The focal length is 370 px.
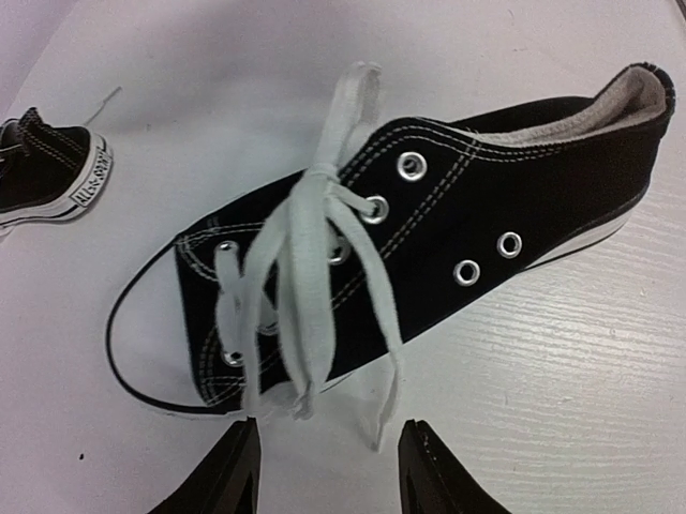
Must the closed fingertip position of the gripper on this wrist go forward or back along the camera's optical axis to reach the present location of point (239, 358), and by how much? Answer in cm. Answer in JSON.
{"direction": "forward", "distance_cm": 2.6}

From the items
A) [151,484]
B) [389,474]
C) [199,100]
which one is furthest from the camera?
[199,100]

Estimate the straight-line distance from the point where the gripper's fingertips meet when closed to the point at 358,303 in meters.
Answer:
0.042

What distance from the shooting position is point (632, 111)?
3.67 inches

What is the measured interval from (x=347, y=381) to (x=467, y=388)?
5.0 cm

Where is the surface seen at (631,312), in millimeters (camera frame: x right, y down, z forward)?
(132, 27, 122)

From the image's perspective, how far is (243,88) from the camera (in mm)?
205

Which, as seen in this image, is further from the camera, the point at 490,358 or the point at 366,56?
the point at 366,56

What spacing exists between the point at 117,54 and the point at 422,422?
1.198 ft

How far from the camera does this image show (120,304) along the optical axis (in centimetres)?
18.6

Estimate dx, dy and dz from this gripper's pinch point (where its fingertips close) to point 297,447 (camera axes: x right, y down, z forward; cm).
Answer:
(-1.6, 3.4, 5.0)

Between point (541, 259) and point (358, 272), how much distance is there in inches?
3.30

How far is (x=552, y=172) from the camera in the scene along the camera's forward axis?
108mm

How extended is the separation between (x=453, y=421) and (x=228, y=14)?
30.1cm

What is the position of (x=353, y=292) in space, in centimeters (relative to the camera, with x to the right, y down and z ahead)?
(0.6, 1.3, 11.5)

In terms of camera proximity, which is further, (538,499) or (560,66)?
(560,66)

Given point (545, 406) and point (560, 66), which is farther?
point (560, 66)

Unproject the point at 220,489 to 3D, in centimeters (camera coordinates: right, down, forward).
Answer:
(-2.3, 4.8, 6.1)

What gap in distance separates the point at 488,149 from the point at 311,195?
6.0cm

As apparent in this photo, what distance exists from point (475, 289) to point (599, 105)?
80mm

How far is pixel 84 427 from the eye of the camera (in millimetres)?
172

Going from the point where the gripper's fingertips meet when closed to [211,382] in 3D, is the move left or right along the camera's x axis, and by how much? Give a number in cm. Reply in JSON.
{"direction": "left", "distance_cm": 4.4}

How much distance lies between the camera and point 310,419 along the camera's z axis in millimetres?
146

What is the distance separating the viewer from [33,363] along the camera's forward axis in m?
0.195

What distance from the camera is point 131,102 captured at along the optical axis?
0.234 metres

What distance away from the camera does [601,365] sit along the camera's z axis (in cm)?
12.1

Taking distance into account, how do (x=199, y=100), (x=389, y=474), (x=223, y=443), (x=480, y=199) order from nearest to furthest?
(x=223, y=443)
(x=480, y=199)
(x=389, y=474)
(x=199, y=100)
